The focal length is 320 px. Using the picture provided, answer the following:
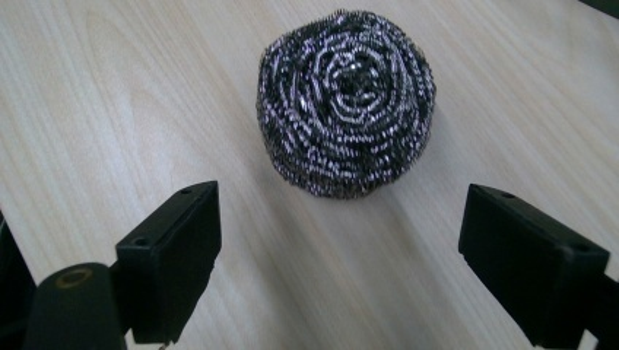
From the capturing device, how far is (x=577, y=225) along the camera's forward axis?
125 millimetres

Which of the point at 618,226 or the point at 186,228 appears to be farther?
the point at 618,226

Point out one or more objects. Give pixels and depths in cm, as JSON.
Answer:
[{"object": "scourer", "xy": [346, 102], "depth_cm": 9.3}]

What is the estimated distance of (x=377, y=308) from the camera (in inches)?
4.80

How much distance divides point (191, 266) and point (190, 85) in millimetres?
88

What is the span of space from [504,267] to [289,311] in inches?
3.07

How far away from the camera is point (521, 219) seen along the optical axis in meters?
0.070

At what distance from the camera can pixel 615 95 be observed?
13.2 cm

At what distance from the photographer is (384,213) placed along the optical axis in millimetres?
127

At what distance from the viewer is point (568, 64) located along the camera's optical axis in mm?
134

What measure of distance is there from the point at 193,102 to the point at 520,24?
145 mm

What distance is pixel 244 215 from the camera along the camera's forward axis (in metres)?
0.127

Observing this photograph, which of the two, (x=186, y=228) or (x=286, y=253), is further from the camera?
(x=286, y=253)

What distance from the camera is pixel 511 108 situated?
132 mm

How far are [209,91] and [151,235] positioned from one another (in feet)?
0.282

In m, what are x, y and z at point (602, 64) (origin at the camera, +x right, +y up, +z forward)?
(0.124, 0.047, 0.134)

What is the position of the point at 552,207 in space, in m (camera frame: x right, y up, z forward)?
(0.098, -0.013, 0.126)
